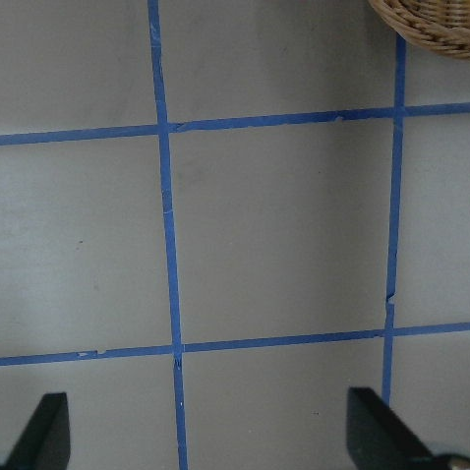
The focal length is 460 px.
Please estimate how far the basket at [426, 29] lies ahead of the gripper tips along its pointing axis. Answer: 232mm
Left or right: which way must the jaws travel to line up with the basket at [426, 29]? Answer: right
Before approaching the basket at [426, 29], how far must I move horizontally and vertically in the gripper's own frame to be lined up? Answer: right: 194mm, up: 200mm
